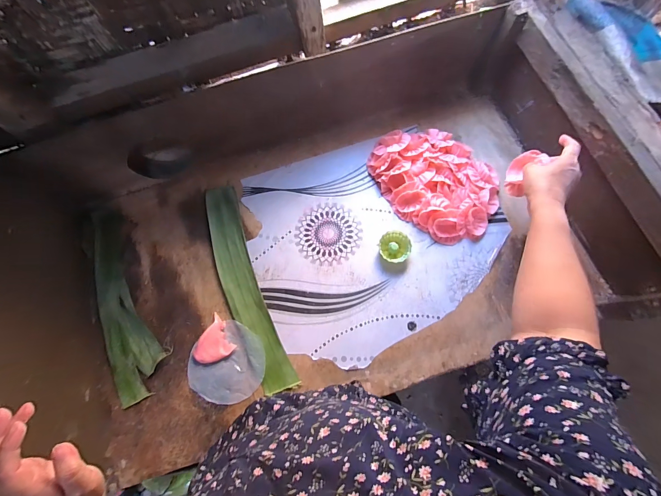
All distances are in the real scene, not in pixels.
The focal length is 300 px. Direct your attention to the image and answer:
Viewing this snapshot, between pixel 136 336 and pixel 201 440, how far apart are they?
22.3 cm

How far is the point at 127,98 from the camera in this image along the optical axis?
0.55 metres

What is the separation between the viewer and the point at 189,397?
1.759 feet

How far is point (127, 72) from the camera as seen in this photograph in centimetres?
54.5

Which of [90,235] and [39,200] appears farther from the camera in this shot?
[90,235]

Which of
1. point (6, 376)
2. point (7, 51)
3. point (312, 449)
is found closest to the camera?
point (312, 449)

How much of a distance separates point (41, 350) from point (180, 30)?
61.0 centimetres

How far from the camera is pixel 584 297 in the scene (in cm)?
33.4

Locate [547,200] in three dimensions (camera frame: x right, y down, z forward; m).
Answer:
(0.301, -0.065, 0.417)

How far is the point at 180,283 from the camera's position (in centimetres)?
59.8

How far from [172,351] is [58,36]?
1.940 ft

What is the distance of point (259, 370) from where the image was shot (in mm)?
541

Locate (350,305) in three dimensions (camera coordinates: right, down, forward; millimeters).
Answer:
(38, 109, 567)

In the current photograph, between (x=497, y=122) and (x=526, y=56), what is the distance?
0.14 meters

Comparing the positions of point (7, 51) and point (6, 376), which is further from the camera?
point (7, 51)

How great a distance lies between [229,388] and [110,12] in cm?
68.9

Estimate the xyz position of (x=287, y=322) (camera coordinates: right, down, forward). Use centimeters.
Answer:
(-8.0, 14.0, 56.3)

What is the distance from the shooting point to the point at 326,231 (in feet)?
2.00

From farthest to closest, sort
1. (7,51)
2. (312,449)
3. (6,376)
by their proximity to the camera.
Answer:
(7,51)
(6,376)
(312,449)

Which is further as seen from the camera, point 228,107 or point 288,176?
point 288,176

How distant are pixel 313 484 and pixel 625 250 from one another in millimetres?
598

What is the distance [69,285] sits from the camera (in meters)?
0.56

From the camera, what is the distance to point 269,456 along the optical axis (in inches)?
11.16
